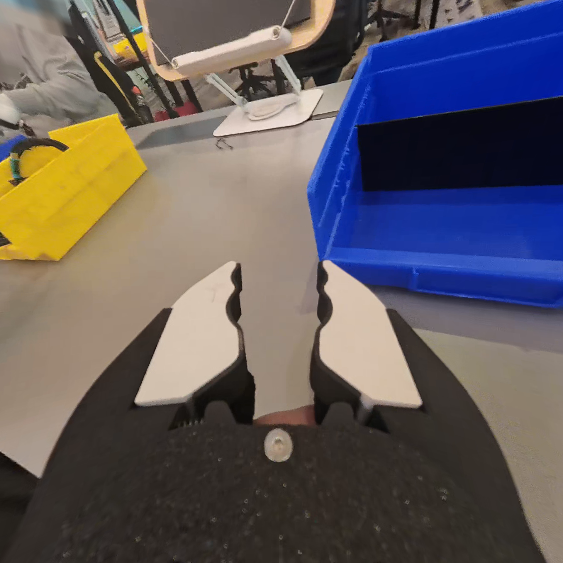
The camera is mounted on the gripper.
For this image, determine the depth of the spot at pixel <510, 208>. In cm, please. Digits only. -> 21.7
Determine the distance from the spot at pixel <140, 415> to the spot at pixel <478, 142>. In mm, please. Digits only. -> 299
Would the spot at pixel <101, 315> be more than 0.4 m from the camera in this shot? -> No
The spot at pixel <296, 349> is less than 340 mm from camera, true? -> Yes
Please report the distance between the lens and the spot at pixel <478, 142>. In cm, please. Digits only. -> 20.7
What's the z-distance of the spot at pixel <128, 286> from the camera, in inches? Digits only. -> 11.8
